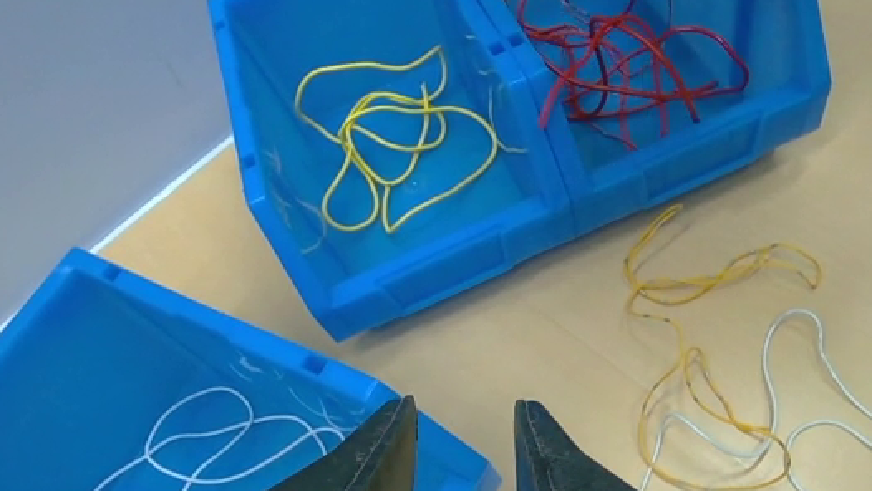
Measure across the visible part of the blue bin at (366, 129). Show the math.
Physical size ≈ 14.9 cm
Edge pixels: (245, 184), (517, 61)
Size in the image = √((517 - 245)² + (184 - 61)²) = 299 px
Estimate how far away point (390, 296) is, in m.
0.357
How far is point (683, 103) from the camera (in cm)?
42.2
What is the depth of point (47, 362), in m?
0.325
